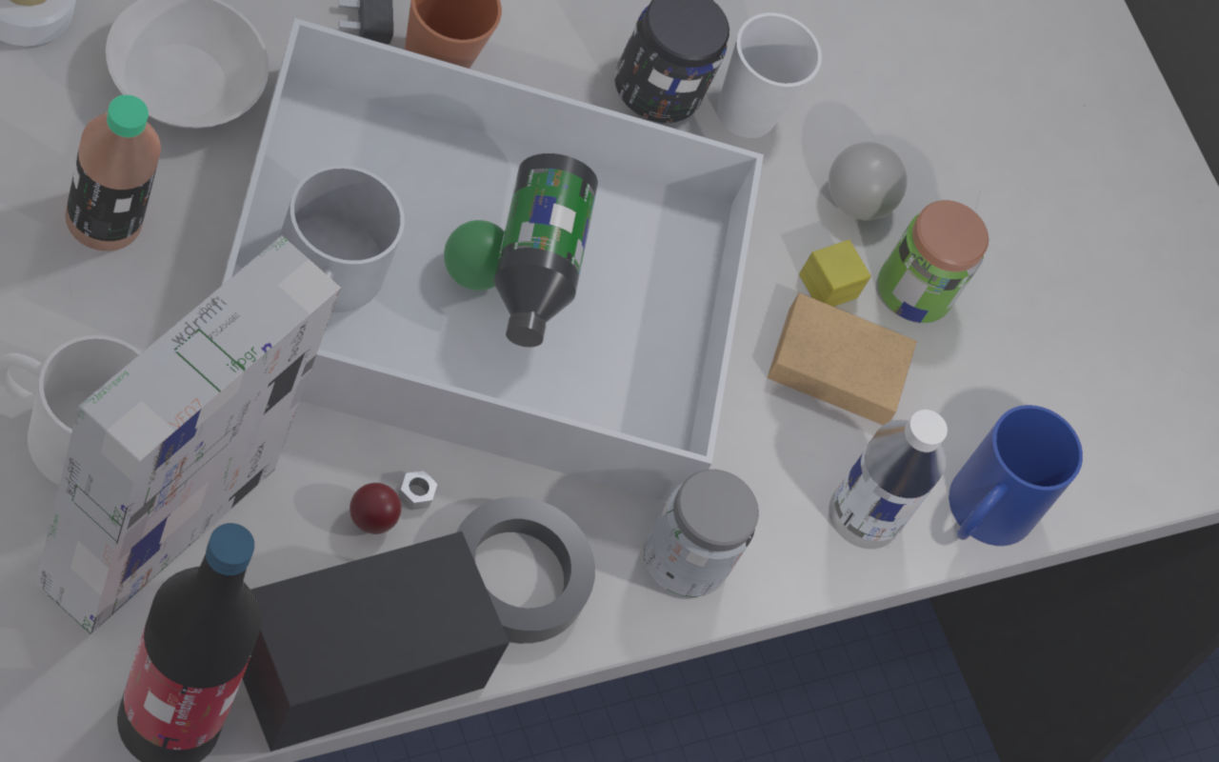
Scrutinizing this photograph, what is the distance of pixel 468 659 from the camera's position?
7.671ft

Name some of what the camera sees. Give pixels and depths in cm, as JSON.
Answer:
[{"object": "block", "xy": [835, 273], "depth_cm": 263.6}, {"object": "box", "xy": [371, 640], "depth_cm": 231.4}]

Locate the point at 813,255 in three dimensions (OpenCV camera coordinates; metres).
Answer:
(0.169, -0.104, 2.641)

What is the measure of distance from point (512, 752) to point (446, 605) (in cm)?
96.3

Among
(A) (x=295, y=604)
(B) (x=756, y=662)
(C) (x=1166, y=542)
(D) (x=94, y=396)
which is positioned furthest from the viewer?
(B) (x=756, y=662)

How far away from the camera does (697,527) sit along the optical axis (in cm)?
241.8

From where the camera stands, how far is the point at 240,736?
7.691ft

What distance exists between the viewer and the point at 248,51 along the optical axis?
8.569 ft

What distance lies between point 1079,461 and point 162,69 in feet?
2.653

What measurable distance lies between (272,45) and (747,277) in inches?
17.31

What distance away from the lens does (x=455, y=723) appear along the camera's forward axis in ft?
10.763

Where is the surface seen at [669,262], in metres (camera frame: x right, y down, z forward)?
(0.049, -0.098, 2.642)

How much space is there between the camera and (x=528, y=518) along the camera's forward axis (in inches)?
97.12

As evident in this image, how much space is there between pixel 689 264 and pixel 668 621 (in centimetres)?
32.9

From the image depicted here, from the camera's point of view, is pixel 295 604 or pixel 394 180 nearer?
pixel 295 604

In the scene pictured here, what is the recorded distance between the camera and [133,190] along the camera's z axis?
2.442m

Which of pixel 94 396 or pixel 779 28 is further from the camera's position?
pixel 779 28

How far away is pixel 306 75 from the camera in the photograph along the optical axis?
263.1 cm
